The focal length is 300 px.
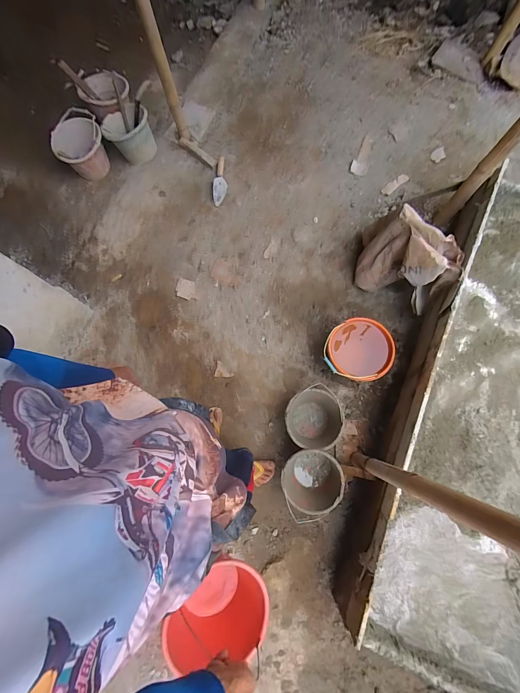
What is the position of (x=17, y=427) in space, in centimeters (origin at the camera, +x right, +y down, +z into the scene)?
(-18.3, 6.1, 22.3)

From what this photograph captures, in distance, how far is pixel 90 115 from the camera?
1782 millimetres

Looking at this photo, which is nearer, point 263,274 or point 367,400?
point 367,400

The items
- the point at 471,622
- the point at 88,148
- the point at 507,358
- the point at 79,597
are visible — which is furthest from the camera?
the point at 88,148

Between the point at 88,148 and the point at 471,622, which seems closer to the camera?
the point at 471,622

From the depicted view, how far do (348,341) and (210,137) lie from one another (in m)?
1.617

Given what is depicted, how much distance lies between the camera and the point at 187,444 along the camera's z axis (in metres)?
0.412

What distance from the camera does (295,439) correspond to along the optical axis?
46.68 inches

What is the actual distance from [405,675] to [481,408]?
1.072 meters

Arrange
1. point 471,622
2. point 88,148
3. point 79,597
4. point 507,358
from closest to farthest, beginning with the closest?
point 79,597 < point 471,622 < point 507,358 < point 88,148

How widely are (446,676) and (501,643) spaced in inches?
11.36

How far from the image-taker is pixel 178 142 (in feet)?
5.915

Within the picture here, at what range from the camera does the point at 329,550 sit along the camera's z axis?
1.210 meters

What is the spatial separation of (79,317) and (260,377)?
0.958m

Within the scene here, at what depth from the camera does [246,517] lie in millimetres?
505

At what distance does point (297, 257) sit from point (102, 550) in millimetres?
1536

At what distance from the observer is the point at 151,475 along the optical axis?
30.1 cm

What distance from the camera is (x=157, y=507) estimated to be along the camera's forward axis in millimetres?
293

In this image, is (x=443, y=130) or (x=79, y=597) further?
(x=443, y=130)

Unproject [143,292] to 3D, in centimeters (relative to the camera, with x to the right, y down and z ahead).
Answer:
(-60.9, -28.1, 155.3)

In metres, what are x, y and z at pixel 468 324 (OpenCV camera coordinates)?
(0.978, -0.105, 1.391)

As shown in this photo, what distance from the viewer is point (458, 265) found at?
118.8cm

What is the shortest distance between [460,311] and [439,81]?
1.571 m
